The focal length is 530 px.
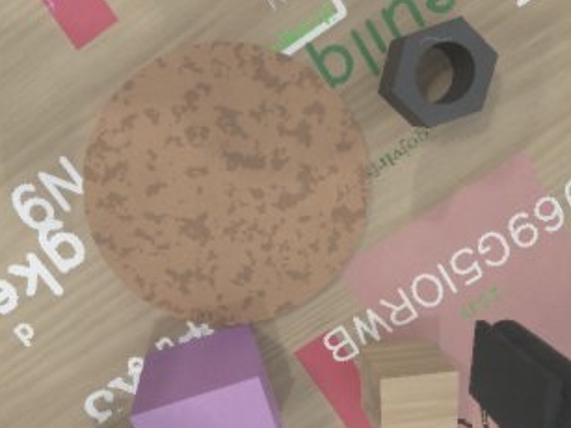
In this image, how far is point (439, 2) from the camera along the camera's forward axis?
15.9cm

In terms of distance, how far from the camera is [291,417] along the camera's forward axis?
0.180m

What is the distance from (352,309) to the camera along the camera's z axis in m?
0.174

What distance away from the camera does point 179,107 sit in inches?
5.91

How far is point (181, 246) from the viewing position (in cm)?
15.8

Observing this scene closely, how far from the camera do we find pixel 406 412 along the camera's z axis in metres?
0.159

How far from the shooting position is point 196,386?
0.140 metres

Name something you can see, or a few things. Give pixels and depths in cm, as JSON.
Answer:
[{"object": "cube", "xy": [211, 425], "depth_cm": 13.7}, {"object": "coaster", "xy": [225, 183], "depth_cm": 15.6}, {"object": "block", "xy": [408, 393], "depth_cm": 15.7}, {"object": "nut", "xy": [464, 77], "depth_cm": 15.6}]

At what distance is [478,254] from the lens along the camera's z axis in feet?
0.579
